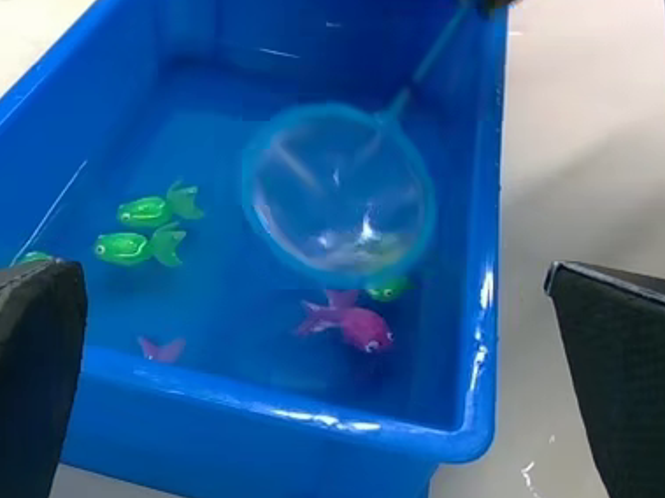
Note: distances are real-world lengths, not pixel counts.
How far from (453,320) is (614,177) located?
222mm

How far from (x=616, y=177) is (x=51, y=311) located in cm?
37.5

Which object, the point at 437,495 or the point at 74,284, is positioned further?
the point at 437,495

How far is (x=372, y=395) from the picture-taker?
0.815 ft

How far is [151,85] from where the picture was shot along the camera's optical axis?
370 millimetres

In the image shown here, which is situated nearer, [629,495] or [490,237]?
[629,495]

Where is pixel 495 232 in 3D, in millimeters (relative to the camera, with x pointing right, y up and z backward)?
(52, 5, -230)

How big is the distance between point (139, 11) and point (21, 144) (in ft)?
0.369

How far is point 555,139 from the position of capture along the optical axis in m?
0.414

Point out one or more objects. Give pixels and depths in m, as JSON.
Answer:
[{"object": "pink fish", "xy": [348, 320], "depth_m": 0.261}]

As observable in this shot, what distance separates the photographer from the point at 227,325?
0.848 feet

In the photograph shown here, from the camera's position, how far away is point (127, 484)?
220 mm

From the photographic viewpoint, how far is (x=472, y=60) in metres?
0.328

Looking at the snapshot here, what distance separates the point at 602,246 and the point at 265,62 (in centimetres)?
19.9

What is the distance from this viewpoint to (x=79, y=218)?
0.960 feet

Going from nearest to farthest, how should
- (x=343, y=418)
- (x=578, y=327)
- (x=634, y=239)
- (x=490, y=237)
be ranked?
1. (x=578, y=327)
2. (x=343, y=418)
3. (x=490, y=237)
4. (x=634, y=239)

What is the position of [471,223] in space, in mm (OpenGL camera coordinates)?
(45, 8, -233)

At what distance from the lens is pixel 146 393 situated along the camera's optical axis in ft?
0.566
